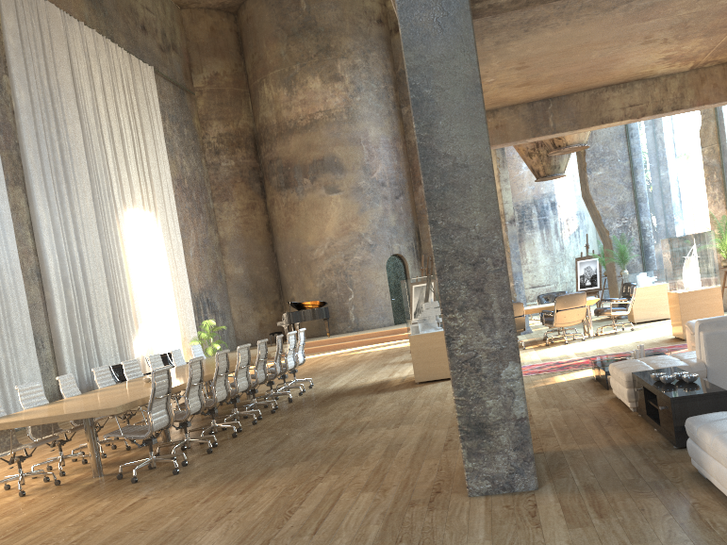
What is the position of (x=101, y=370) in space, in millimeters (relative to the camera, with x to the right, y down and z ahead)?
(-3434, 1270, 10655)

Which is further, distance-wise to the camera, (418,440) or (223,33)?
(223,33)

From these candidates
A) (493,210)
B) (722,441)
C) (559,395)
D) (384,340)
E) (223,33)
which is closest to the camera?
(722,441)

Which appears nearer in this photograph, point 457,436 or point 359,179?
point 457,436

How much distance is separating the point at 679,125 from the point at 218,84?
22.6 meters

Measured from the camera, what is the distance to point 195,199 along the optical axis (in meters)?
26.0

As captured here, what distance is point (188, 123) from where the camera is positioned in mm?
26578

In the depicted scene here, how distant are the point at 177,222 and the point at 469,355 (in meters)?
19.4

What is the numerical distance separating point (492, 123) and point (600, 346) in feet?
13.0

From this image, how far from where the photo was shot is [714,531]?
395 cm

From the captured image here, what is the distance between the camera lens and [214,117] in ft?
91.8

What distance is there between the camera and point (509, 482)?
17.1 ft

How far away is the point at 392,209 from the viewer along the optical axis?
27.4m

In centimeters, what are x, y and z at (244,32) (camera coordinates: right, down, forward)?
(-397, -792, 2850)

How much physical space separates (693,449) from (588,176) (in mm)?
14653

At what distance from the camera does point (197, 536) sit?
5.22 meters

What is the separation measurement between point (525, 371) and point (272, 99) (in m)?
18.3

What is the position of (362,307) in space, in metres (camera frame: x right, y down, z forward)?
(-0.03, 1.15, 26.74)

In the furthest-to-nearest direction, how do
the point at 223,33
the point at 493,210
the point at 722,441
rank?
the point at 223,33 > the point at 493,210 > the point at 722,441

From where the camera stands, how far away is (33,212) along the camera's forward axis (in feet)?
52.8

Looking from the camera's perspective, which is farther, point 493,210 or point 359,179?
point 359,179

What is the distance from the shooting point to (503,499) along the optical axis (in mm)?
5076

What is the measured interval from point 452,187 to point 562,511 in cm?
207
